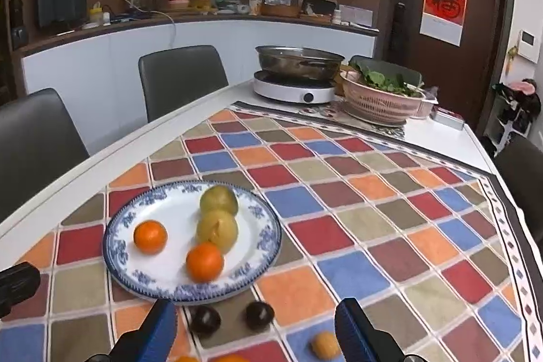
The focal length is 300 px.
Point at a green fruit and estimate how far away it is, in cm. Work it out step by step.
Position in the image: (217, 226)
Edges: (199, 220), (236, 238)
Apparent size = sqrt((236 - 199)^2 + (238 - 220)^2) = 41 px
Actual size ≈ 4.5 cm
Depth = focal length * actual size / apparent size = 300 * 4.5 / 41 = 32.9 cm
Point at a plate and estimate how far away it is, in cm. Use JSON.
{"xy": [155, 277], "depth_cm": 30.7}
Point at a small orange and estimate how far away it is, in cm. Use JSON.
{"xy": [150, 235], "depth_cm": 32.1}
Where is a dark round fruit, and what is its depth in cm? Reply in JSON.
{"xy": [261, 314], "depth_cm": 26.4}
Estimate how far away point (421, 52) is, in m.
1.748
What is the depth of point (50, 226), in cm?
36.4
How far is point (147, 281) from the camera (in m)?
0.297
